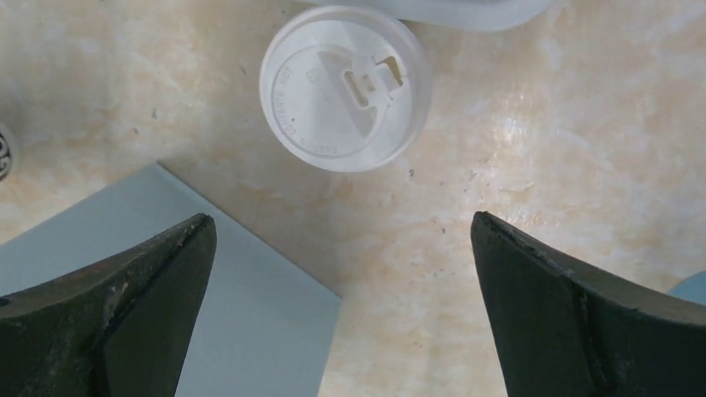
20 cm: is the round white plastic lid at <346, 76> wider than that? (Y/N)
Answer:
N.
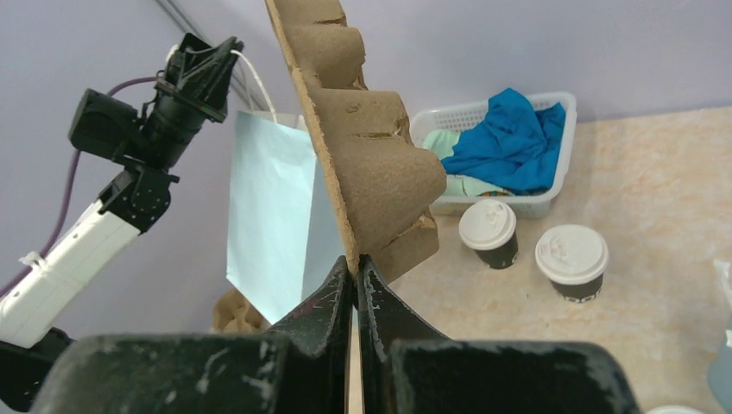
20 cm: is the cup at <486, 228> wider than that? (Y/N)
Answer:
N.
